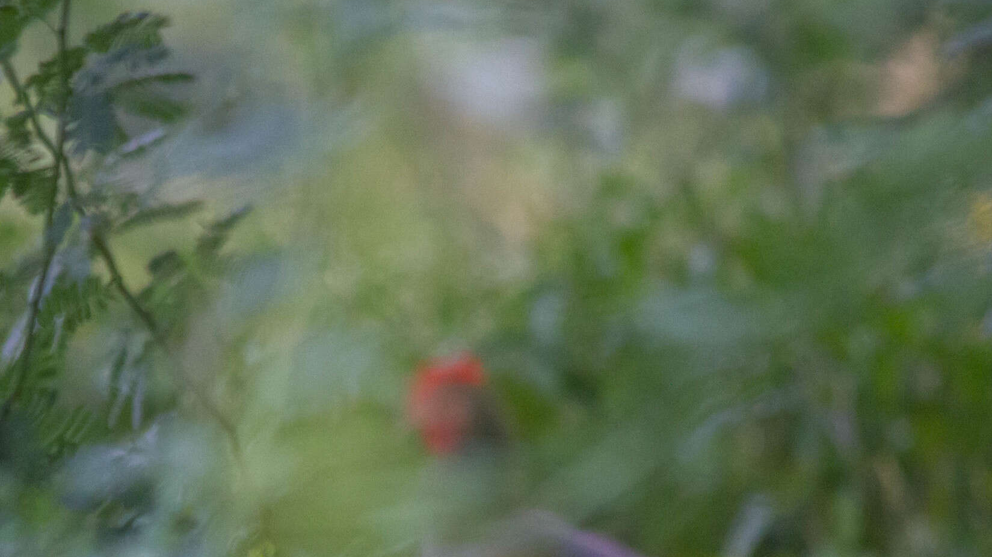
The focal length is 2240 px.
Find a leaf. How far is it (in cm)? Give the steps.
Pixel: (160, 214)
Endpoints: (115, 226), (203, 203)
Size in the image = √((203 − 115)² + (226 − 203)²) = 91 px
Actual size ≈ 4.7 cm
Distance from the camera = focal length × actual size ÷ size in the image = 2240 × 4.7 ÷ 91 = 115.7 cm
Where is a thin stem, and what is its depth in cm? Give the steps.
Pixel: (163, 345)
Endpoints: (91, 237), (242, 460)
Size in the image = √((242 − 91)² + (460 − 237)²) = 269 px
Actual size ≈ 13.6 cm
Distance from the camera = focal length × actual size ÷ size in the image = 2240 × 13.6 ÷ 269 = 113.2 cm
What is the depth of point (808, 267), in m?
0.921
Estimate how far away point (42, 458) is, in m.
1.120
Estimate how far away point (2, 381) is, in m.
1.106
